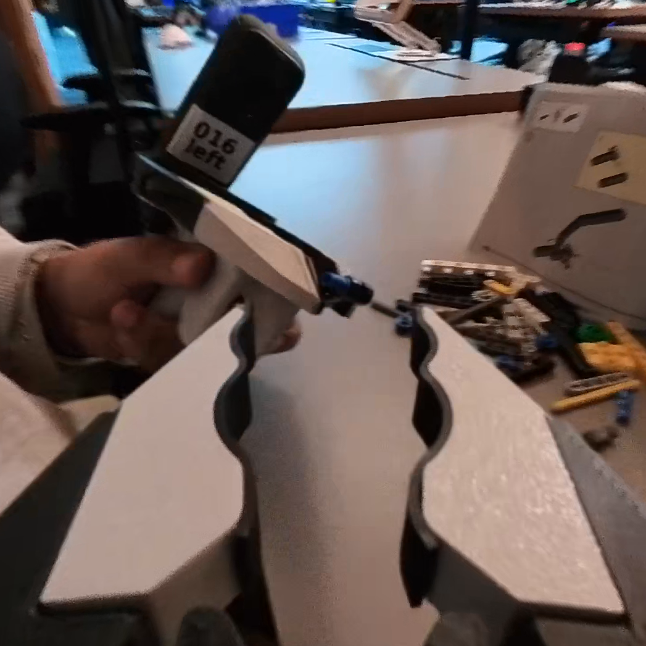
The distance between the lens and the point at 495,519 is 7.0 cm.
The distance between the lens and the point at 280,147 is 73.5 cm.
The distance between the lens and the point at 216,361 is 10.6 cm.
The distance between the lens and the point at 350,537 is 20.0 cm.
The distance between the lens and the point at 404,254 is 42.3 cm.
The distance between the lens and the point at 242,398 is 10.6 cm.
